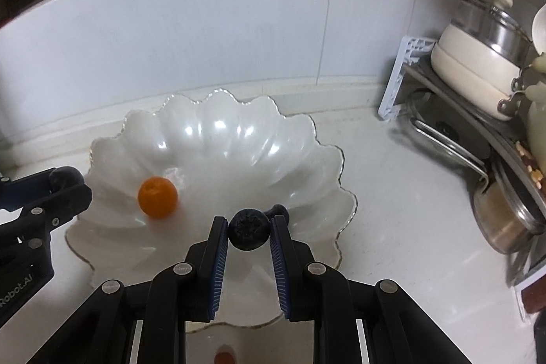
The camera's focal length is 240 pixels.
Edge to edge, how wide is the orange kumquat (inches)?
1.8 inches
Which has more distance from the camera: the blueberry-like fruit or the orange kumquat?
The orange kumquat
